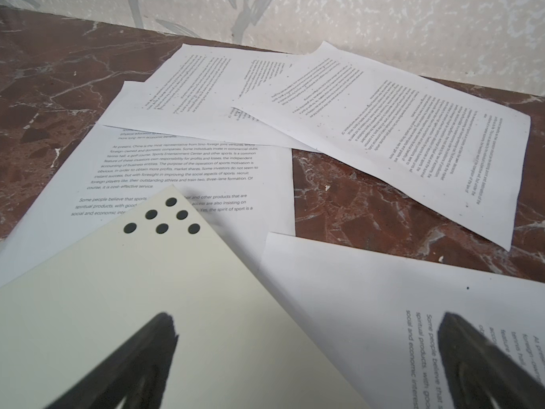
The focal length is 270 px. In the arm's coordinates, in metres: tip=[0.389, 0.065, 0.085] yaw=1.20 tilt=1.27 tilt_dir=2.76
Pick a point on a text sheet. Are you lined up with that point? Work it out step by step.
Text sheet: at (189, 166)
Spot straight below the gripper: (296, 377)
Offset right in the image ≈ -0.102 m
Offset up in the image ≈ 0.152 m
Image right, in the arm's axes = (cos(yaw), sin(yaw)) = (cos(1.20), sin(1.20)) = (0.362, 0.932)
Image up, in the arm's axes = (-sin(yaw), cos(yaw)) = (-0.932, 0.362)
Move = offset right × image right + offset up × image up = -0.102 × (0.362, 0.932) + 0.152 × (-0.932, 0.362) = (-0.179, -0.040) m
Goal = tip + move = (0.389, 0.065) + (-0.179, -0.040) = (0.210, 0.025) m
Distance to move = √((-0.179)² + (-0.040)²) = 0.183 m
Lined up (within 0.02 m)? 0.183 ≥ 0.02, so no
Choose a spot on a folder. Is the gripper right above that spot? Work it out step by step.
Folder: at (97, 304)
Spot straight below the gripper: (296, 377)
Offset right in the image ≈ -0.123 m
Offset up in the image ≈ 0.034 m
Image right, in the arm's axes = (cos(yaw), sin(yaw)) = (cos(1.20), sin(1.20)) = (0.362, 0.932)
Image up, in the arm's axes = (-sin(yaw), cos(yaw)) = (-0.932, 0.362)
Move = offset right × image right + offset up × image up = -0.123 × (0.362, 0.932) + 0.034 × (-0.932, 0.362) = (-0.076, -0.102) m
Goal = tip + move = (0.389, 0.065) + (-0.076, -0.102) = (0.313, -0.037) m
Distance to move = √((-0.076)² + (-0.102)²) = 0.127 m
Lined up (within 0.02 m)? 0.127 ≥ 0.02, so no
